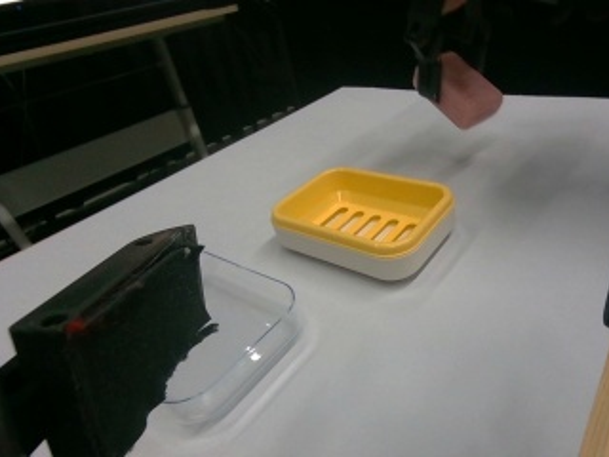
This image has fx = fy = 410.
On screen, is the dish @ (419,244) positioned down or up compared with the bar?
down

Is the dish @ (419,244) less than 30 cm wide? (Y/N)
Y

For horizontal centring in the photo, must the bar travel left or right?
left

hey, quick one: which side does the dish @ (419,244) need to scoot toward to be centred horizontally in the picture?
left

